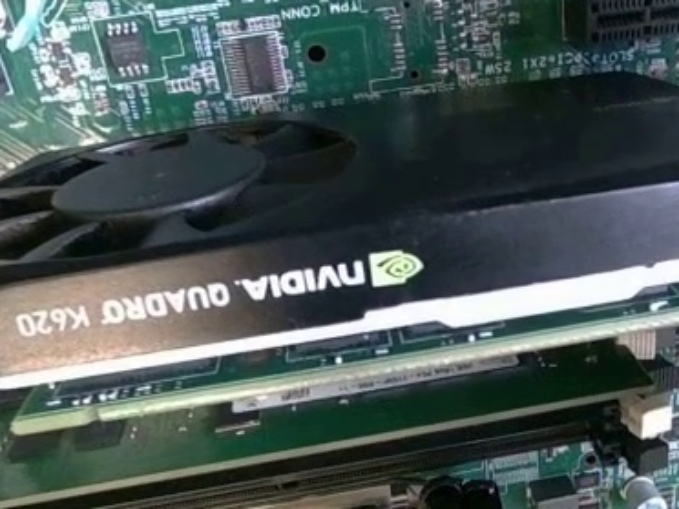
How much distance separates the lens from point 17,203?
0.090 meters

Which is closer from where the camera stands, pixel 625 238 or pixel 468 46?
pixel 625 238

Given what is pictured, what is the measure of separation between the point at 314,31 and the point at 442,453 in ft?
0.302

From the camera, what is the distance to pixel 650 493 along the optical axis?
0.163m

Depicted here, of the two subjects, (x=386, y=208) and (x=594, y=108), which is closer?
(x=386, y=208)

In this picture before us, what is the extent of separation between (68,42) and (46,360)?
0.073m

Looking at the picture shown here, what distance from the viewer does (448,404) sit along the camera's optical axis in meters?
0.122

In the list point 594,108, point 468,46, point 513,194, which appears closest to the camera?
point 513,194

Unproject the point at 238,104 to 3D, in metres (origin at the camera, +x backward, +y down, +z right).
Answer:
(-0.128, -0.026, -0.017)

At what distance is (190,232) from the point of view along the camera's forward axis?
68 mm

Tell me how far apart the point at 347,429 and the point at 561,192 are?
0.070 metres

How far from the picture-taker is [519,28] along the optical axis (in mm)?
125

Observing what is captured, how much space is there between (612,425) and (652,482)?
3.2cm

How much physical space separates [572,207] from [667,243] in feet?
0.034

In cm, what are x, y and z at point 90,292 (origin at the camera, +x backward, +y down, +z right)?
(-6.5, 0.3, -2.2)

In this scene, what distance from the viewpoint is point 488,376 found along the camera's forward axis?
0.127m

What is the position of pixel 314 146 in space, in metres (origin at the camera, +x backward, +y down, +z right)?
(-0.094, -0.014, -0.003)

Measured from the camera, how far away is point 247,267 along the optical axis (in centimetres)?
6.5

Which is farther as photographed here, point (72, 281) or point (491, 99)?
point (491, 99)

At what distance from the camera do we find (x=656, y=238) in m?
0.065

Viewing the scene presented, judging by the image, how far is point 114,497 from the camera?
0.159 metres

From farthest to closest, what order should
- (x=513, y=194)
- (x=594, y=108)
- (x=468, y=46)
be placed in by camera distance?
(x=468, y=46), (x=594, y=108), (x=513, y=194)
